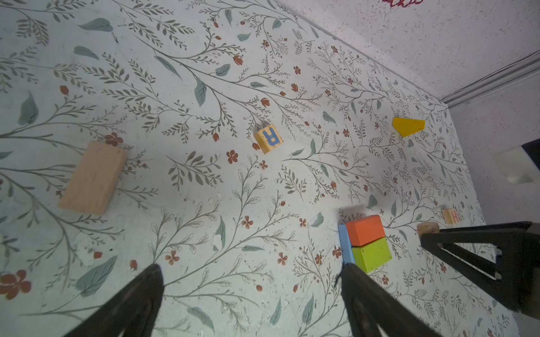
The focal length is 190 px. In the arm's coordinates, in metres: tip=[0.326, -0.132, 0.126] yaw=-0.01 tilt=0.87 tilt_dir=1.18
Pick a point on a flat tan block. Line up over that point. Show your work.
Flat tan block: pixel (93, 178)
Where the gripper would land: (204, 255)
Offset right in the picture: about -0.105 m
Offset up in the picture: about 0.064 m
Picture right, in the arm's axes = (cos(yaw), sin(yaw)) = (cos(-0.01), sin(-0.01)) = (1.000, -0.010)
Picture up, in the arm's axes = (-sin(yaw), cos(yaw)) = (0.010, 1.000)
Move = offset right * picture right + offset up * picture up = -0.105 * (1.000, -0.010) + 0.064 * (0.010, 1.000) = (-0.104, 0.065) m
New position = tip + move = (0.326, -0.132) + (-0.104, 0.065) = (0.222, -0.067) m
Distance to move = sqrt((-0.104)^2 + 0.065^2) = 0.123 m
Lined up before the move (within 0.02 m)? 0.123 >= 0.02, so no
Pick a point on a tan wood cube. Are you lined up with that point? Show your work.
Tan wood cube: pixel (428, 227)
Where the gripper would land: (204, 255)
Offset right in the picture: about 0.256 m
Offset up in the picture: about 0.025 m
Picture right, in the arm's axes = (cos(yaw), sin(yaw)) = (cos(-0.01), sin(-0.01)) = (1.000, -0.010)
Picture up, in the arm's axes = (-sin(yaw), cos(yaw)) = (0.010, 1.000)
Move = offset right * picture right + offset up * picture up = 0.256 * (1.000, -0.010) + 0.025 * (0.010, 1.000) = (0.256, 0.022) m
New position = tip + move = (0.326, -0.132) + (0.256, 0.022) = (0.582, -0.110) m
Distance to move = sqrt(0.256^2 + 0.022^2) = 0.257 m
Lined up (within 0.02 m)? 0.257 >= 0.02, so no
